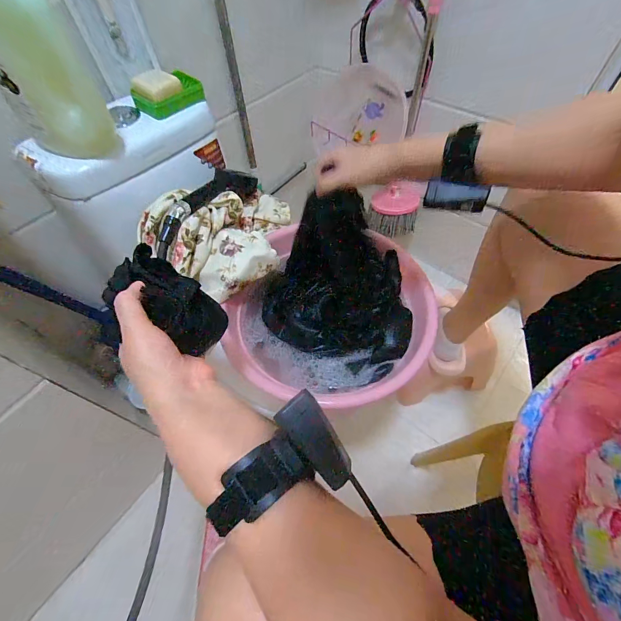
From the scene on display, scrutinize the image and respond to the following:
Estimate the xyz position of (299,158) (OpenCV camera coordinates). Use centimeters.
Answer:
(-4.3, -58.5, 123.2)

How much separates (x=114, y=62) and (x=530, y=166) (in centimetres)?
75.4

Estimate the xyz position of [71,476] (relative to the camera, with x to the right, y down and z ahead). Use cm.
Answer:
(-66.8, 46.4, 89.6)

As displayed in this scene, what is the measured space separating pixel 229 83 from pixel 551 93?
864 millimetres

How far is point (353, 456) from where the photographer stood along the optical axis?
0.890 metres

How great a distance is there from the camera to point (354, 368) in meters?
0.536

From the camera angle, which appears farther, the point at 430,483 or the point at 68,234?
the point at 430,483

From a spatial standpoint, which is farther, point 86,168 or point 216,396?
point 86,168

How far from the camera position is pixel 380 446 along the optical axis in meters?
0.913

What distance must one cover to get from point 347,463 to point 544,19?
1023mm

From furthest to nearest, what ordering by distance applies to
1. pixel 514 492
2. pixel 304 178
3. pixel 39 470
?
pixel 304 178, pixel 39 470, pixel 514 492

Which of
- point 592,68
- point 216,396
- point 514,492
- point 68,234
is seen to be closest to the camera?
point 216,396

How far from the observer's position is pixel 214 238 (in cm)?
55.7

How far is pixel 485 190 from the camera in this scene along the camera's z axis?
1.220 feet

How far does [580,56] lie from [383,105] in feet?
1.543

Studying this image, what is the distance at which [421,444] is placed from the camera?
3.005 feet

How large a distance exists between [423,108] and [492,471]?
92.6cm

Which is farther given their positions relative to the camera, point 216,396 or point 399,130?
point 399,130

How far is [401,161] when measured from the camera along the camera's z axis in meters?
0.427

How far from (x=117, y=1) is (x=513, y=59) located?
88.0cm

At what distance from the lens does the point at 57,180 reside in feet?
1.770

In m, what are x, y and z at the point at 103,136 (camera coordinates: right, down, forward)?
(-0.336, -0.284, 0.522)

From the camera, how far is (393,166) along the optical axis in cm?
43.4
